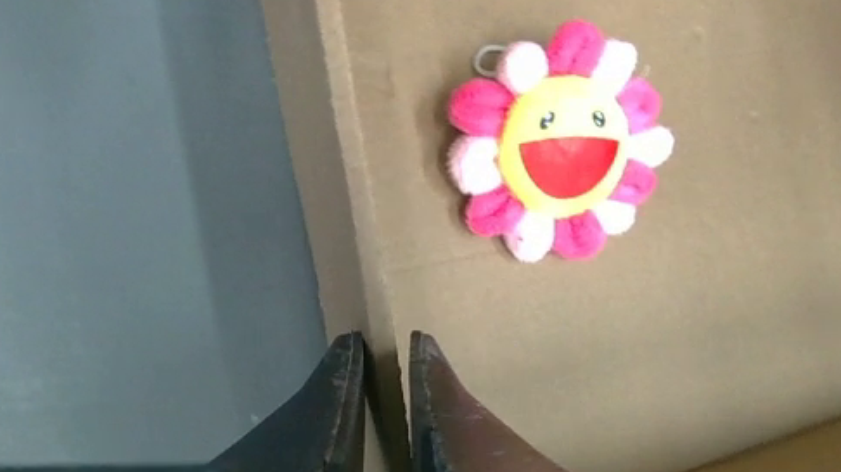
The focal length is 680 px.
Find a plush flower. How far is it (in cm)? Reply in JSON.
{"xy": [561, 147], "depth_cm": 19.0}
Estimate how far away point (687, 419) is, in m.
0.226
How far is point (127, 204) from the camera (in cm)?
17.6
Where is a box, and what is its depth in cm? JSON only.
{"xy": [758, 312], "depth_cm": 23.5}
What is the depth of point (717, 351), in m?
0.230
